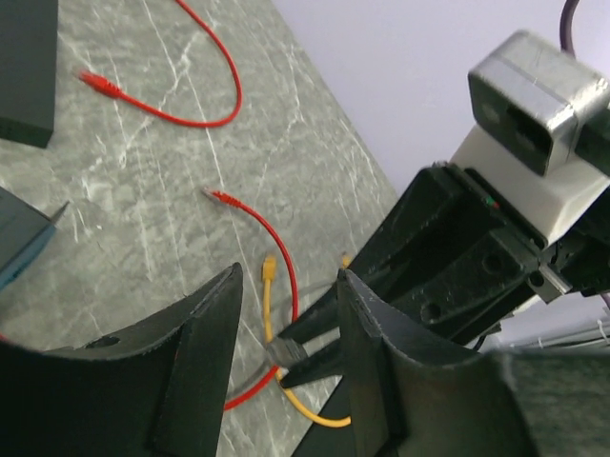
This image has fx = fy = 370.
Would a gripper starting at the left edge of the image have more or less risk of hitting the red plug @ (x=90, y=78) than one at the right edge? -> more
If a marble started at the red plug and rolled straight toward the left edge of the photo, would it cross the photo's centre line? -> no
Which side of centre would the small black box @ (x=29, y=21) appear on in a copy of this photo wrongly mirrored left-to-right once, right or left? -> right
